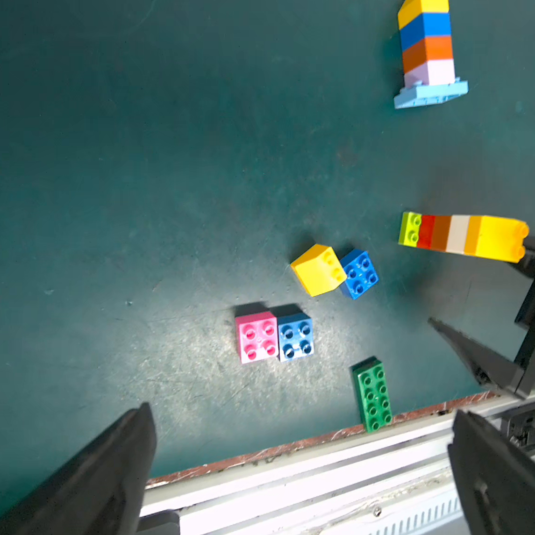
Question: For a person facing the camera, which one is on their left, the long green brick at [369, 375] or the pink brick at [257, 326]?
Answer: the long green brick

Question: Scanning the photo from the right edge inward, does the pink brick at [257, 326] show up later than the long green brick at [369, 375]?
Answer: yes

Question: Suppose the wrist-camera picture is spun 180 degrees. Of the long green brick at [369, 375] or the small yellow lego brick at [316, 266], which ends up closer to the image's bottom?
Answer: the small yellow lego brick

